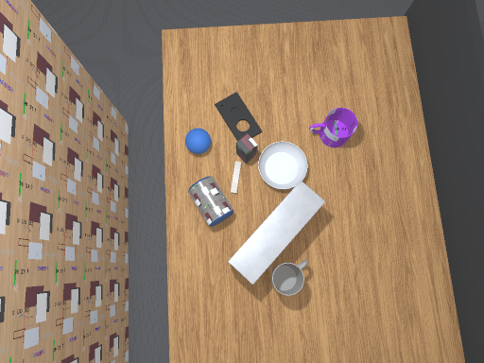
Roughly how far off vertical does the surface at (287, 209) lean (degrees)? ~90 degrees
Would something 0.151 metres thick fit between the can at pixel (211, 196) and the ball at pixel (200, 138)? No
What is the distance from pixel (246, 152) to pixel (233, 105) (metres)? ~0.185 metres
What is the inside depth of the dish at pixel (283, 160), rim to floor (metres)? ~0.033 metres
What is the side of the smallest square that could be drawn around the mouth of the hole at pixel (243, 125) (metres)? ~0.036 metres
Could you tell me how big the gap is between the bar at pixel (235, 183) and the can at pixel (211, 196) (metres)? ~0.026 metres
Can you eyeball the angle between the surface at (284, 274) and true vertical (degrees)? ~90 degrees
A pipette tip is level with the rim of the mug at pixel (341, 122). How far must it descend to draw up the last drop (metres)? ~0.084 metres
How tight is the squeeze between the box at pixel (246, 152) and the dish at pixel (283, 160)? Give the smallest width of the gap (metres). ~0.013 metres
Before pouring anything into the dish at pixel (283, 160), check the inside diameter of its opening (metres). ~0.125 metres
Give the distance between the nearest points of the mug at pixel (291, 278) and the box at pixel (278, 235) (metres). ~0.015 metres
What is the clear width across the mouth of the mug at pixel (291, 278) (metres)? ~0.070 metres
